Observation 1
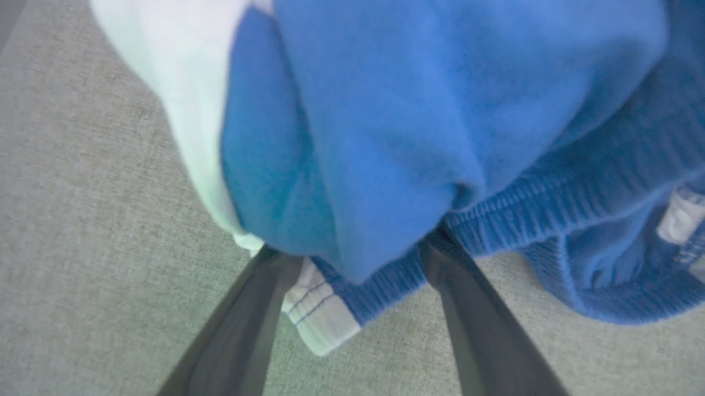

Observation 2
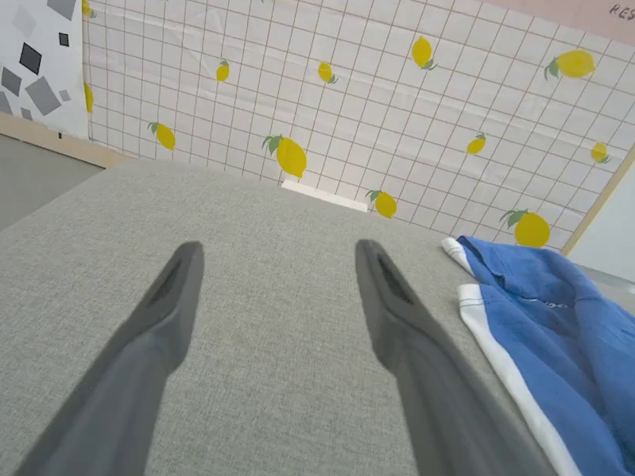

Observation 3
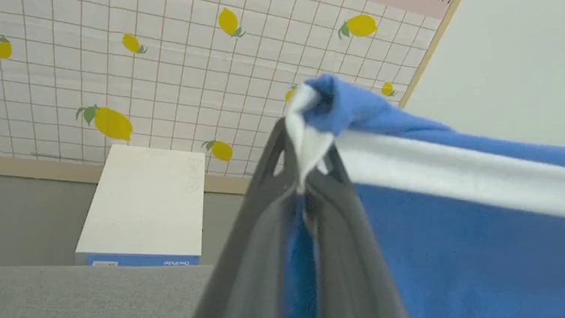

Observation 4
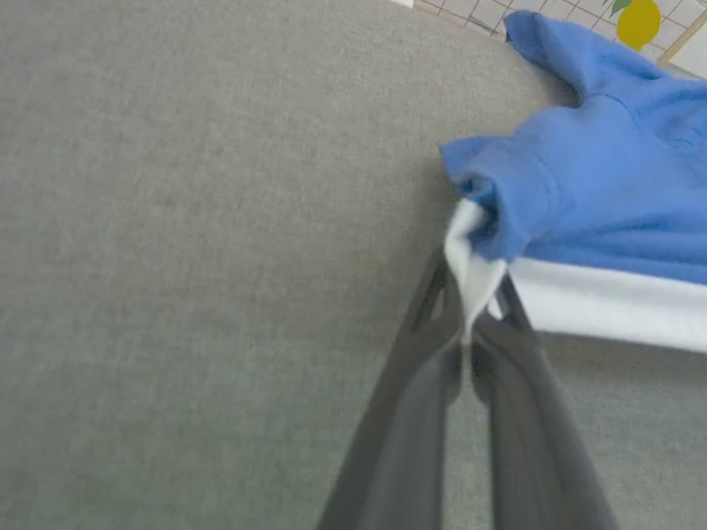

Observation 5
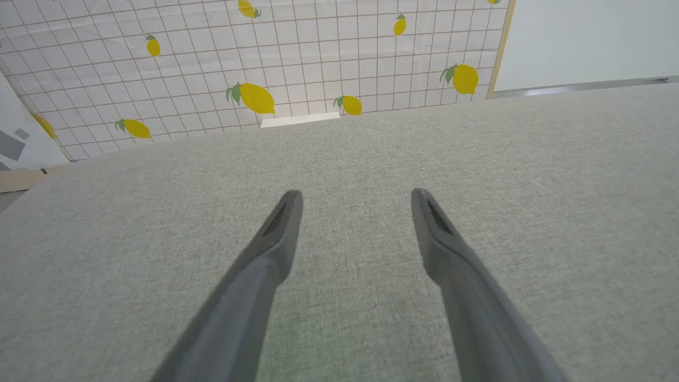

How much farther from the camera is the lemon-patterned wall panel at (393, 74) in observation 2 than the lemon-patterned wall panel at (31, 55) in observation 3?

6 inches.

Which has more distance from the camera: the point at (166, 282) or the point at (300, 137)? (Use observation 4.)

The point at (300, 137).

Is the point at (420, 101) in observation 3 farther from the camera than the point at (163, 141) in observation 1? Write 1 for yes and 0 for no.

1

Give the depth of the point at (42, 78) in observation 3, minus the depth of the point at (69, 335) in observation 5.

24 inches.

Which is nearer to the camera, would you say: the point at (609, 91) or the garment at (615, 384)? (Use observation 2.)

The garment at (615, 384).

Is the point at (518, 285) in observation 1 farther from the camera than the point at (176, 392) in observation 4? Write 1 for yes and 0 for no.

0

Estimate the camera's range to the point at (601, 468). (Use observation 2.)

Approximately 10 inches.

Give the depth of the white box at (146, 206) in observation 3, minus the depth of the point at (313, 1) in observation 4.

21 inches.

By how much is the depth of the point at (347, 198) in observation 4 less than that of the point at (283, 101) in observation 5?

22 inches.

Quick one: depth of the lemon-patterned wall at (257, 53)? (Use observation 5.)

Approximately 27 inches.

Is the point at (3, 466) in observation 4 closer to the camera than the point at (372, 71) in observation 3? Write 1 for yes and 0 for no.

1

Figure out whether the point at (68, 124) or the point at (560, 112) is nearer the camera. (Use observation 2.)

The point at (560, 112).

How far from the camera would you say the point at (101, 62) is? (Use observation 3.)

Approximately 29 inches.

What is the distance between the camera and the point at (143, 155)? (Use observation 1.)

Approximately 5 inches.

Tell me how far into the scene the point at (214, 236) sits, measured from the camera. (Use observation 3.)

Approximately 38 inches.

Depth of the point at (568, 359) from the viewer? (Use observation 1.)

Approximately 5 inches.

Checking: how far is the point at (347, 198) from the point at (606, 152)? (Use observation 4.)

Approximately 5 inches.

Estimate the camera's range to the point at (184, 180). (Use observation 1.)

Approximately 5 inches.

